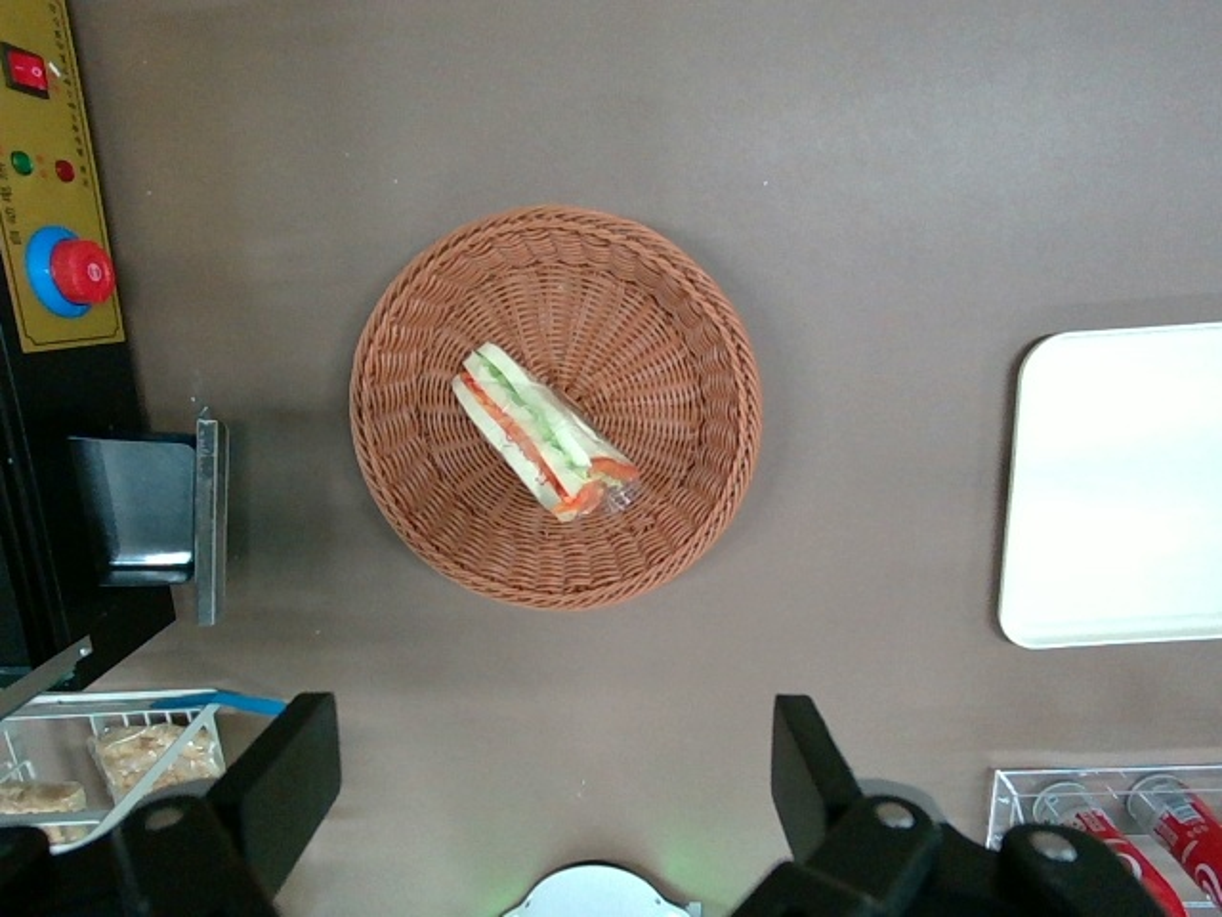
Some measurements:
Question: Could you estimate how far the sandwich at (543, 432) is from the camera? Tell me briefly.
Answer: Somewhere near 0.489 m.

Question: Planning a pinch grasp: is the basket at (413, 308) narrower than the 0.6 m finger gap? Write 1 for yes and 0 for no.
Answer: 1

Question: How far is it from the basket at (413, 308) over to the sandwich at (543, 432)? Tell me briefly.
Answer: Best guess: 0.135 m.

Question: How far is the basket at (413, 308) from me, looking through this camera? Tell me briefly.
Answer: 0.523 m from the camera.

